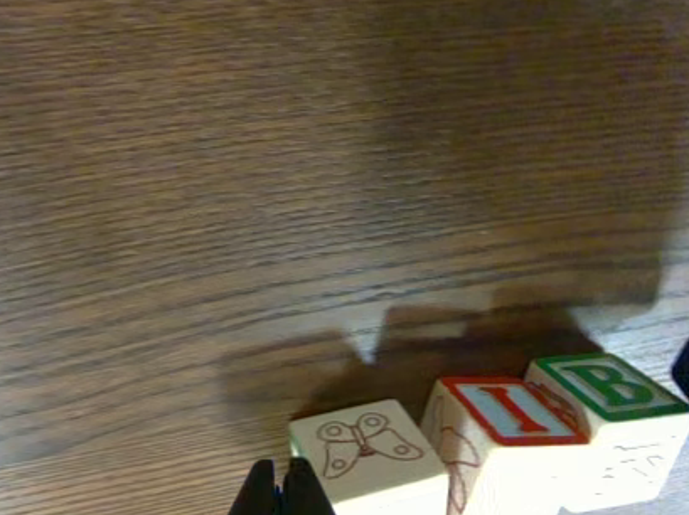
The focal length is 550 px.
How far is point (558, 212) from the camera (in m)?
0.14
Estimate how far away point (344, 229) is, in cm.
12.6
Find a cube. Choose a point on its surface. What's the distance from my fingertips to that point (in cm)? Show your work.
Where the fingertips would meet: at (280, 488), depth ≈ 9.5 cm
Cube: at (639, 419), depth ≈ 13.6 cm
Ahead = object depth - fingertip depth = 13.6 - 9.5 = 4.1 cm
Right of the fingertips ≈ 8.9 cm
Down from the fingertips ≈ -0.3 cm
Total distance = √(ahead² + right² + down²) = √(4.1² + 8.9² + (-0.3)²) = 9.8 cm
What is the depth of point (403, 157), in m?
0.12
